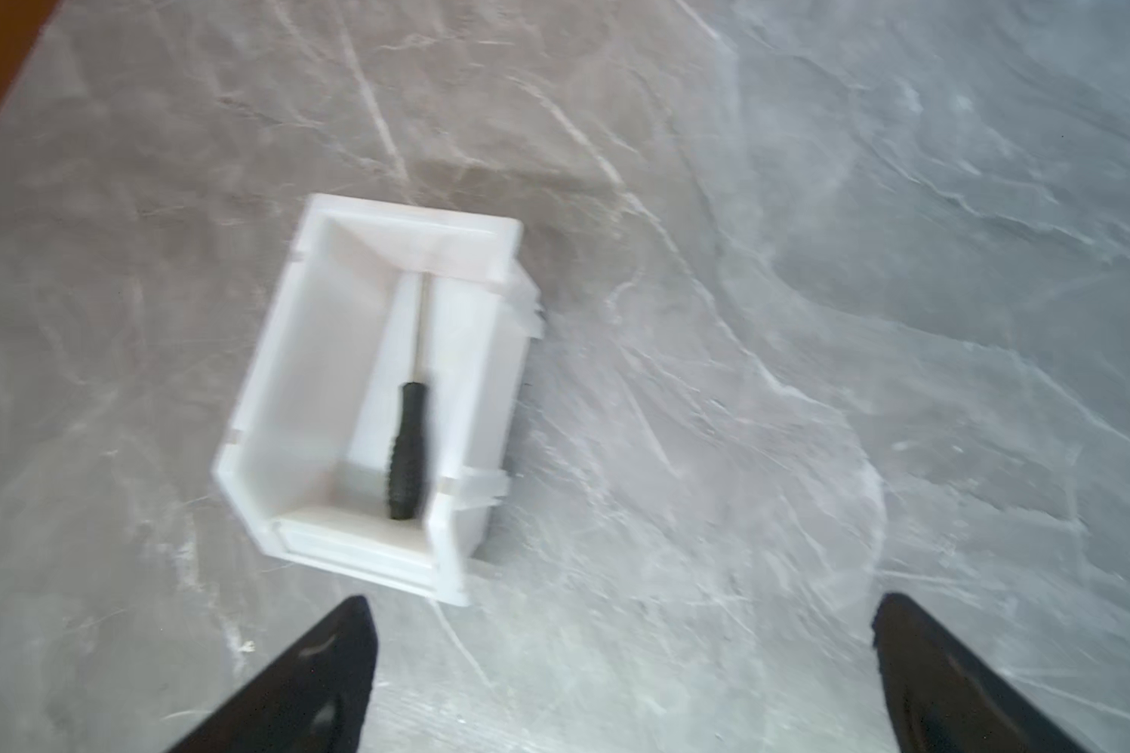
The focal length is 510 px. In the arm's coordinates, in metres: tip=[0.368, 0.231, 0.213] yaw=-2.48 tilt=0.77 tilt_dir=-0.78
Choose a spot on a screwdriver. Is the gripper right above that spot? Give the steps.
Screwdriver: pixel (408, 450)
Going straight down, the gripper lands at: (678, 548)
Error right in the picture ≈ -0.158 m
Error up in the picture ≈ 0.049 m
Picture right, in the arm's axes = (cos(yaw), sin(yaw)) = (cos(-2.48), sin(-2.48)) = (-0.789, -0.614)
Picture up, in the arm's axes = (-sin(yaw), cos(yaw)) = (0.614, -0.789)
Move = error right × picture right + error up × picture up = -0.158 × (-0.789, -0.614) + 0.049 × (0.614, -0.789) = (0.155, 0.058) m
Goal = tip + move = (0.368, 0.231) + (0.155, 0.058) = (0.523, 0.289) m
Distance to move = √(0.155² + 0.058²) = 0.165 m
Lined up (within 0.02 m)? 0.165 ≥ 0.02, so no
